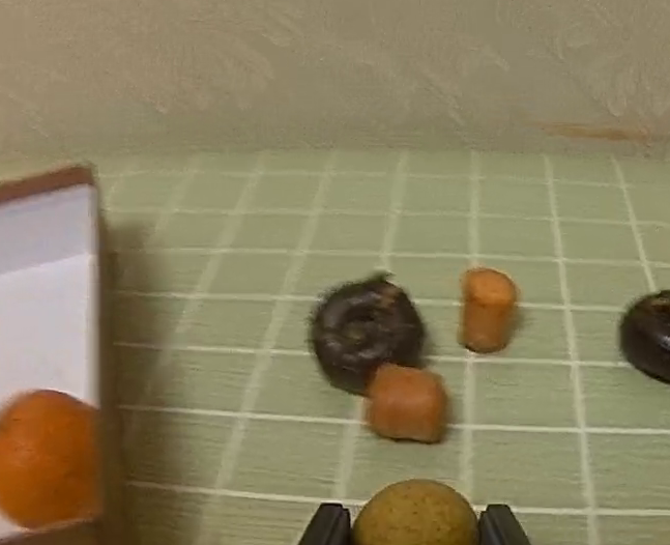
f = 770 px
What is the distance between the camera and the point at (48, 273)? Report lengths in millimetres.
333
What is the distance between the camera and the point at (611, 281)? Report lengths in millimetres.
299
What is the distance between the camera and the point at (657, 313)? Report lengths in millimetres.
245
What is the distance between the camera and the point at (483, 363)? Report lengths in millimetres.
264
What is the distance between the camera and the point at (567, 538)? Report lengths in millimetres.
197
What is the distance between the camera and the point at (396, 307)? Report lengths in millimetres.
253
